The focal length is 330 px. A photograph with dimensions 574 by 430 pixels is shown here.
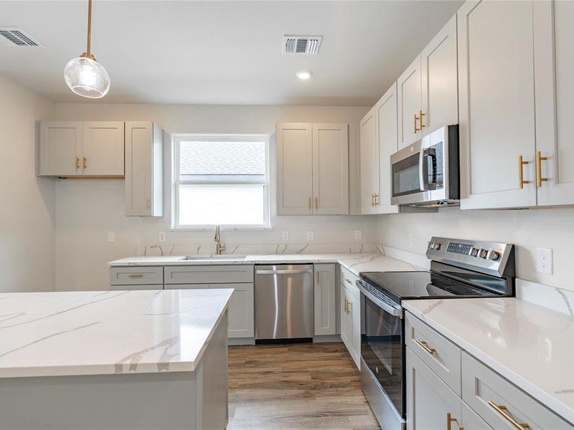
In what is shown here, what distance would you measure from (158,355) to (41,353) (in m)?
0.37

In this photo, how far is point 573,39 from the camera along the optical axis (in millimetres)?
1004

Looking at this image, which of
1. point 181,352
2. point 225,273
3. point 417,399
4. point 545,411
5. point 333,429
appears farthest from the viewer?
point 225,273

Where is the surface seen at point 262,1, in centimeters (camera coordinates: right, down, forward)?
(-15, -131, 205)

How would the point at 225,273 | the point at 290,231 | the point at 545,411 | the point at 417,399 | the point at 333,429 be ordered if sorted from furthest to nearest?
the point at 290,231
the point at 225,273
the point at 333,429
the point at 417,399
the point at 545,411

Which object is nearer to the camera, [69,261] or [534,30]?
[534,30]

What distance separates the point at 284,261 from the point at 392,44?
6.96 ft

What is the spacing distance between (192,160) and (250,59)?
158 cm

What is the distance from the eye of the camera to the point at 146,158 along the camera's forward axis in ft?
11.6

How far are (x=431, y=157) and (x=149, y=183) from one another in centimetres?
286

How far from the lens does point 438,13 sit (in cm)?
216

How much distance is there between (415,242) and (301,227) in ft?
4.62

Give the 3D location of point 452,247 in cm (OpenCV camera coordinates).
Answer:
(108, 21, 218)

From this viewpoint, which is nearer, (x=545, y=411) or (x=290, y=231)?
(x=545, y=411)

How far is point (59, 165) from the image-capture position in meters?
3.52

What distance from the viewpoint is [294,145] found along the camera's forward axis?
12.0ft

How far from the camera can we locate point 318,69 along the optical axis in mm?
2954

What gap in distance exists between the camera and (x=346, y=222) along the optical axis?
396 centimetres

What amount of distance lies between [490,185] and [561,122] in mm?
408

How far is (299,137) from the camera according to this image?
3.65m

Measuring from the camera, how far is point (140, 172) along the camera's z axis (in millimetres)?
3549

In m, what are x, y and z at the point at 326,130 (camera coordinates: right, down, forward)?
(0.43, -0.93, 3.66)

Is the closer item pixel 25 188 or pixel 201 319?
pixel 201 319
